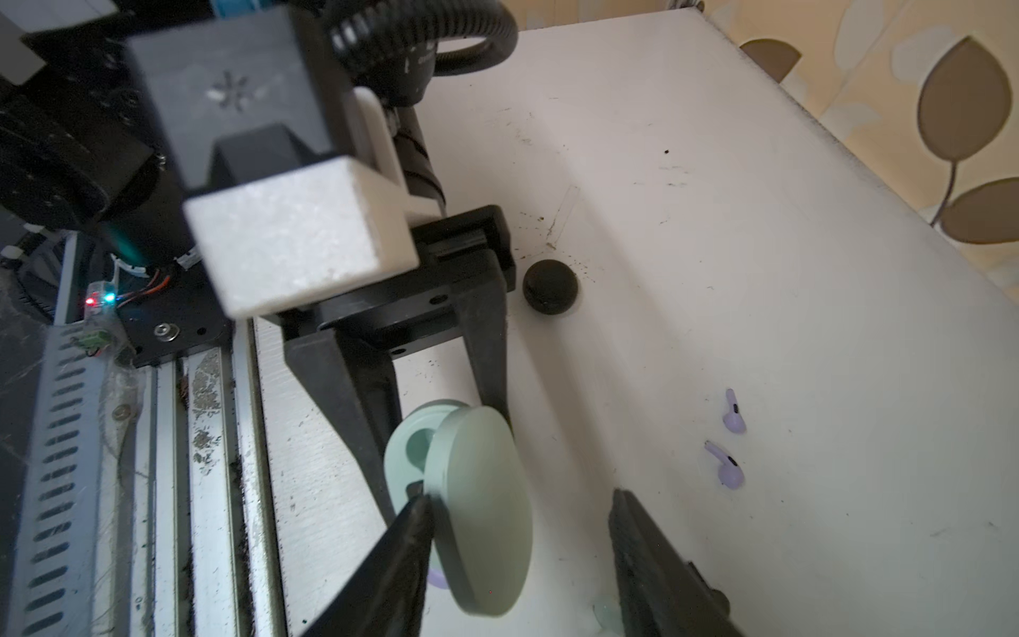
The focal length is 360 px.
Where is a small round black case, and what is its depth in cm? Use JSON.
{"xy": [550, 287], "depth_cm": 30.7}
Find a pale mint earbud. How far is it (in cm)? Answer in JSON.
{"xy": [606, 609], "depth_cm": 22.7}
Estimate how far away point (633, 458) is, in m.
0.270
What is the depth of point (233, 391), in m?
0.268
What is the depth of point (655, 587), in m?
0.065
